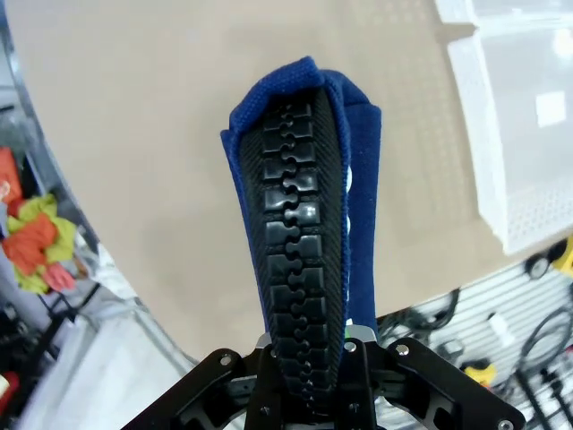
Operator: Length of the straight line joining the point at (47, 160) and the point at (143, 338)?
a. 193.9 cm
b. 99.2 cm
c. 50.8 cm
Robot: b.
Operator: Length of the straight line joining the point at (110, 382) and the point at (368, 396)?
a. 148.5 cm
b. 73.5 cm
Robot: a.
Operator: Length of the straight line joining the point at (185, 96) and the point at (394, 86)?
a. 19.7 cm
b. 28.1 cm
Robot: a.
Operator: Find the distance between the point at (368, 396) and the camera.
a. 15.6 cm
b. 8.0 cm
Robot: b.
